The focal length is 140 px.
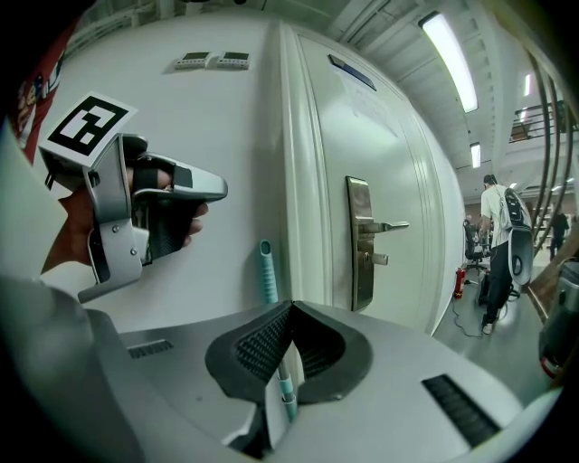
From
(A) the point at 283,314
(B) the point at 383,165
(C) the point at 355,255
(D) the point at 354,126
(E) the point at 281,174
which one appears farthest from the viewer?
(B) the point at 383,165

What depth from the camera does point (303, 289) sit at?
0.235 metres

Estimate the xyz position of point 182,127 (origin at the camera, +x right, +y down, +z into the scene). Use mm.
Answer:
(-206, -196, 176)

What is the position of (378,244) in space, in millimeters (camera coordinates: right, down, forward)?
(245, 37, 353)

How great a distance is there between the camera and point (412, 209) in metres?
0.477

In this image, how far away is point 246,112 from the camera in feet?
0.732

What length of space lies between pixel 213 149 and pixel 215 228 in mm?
141

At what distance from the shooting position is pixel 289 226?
219 mm

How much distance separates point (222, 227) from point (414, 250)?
0.700 meters

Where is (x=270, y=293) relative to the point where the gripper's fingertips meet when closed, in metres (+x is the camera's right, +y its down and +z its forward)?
(-0.028, 0.048, 0.104)

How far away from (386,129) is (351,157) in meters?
0.359

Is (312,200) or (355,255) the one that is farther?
(355,255)

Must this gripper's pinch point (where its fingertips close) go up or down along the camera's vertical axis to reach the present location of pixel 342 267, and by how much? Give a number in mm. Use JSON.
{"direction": "down", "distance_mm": 28}

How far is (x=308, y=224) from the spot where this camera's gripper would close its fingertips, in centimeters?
15.8

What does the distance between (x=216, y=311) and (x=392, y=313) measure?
0.548 m

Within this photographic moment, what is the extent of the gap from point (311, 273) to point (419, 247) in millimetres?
607

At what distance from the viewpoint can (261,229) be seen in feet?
0.750

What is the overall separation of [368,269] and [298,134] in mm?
350

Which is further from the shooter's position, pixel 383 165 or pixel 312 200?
pixel 383 165

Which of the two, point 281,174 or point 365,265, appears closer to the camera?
point 281,174

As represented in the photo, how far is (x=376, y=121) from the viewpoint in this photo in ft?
1.349

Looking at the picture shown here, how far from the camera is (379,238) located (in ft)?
1.167

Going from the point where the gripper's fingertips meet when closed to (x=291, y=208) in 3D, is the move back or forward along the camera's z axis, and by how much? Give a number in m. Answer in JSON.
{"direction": "forward", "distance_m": 0.113}

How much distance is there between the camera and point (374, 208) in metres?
0.353

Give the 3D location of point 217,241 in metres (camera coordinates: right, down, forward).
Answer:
(-0.119, 0.016, 0.201)

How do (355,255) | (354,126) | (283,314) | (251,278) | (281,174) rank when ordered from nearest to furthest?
(283,314) < (251,278) < (281,174) < (355,255) < (354,126)

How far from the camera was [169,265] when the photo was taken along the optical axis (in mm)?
167
